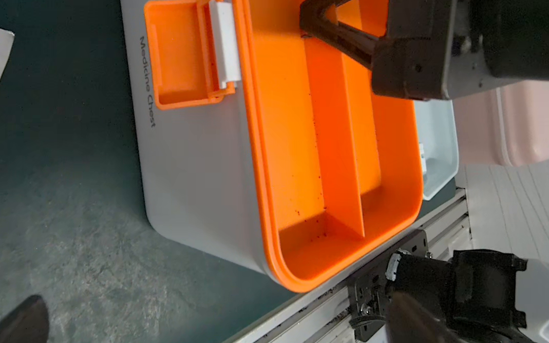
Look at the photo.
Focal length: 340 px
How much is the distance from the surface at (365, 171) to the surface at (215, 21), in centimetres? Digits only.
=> 16.1
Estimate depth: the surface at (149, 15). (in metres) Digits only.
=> 0.129
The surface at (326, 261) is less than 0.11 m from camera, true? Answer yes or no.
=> no
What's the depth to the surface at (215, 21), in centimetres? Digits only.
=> 13.5
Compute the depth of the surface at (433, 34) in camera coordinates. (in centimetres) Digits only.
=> 14.2
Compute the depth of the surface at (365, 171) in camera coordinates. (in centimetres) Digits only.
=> 25.9
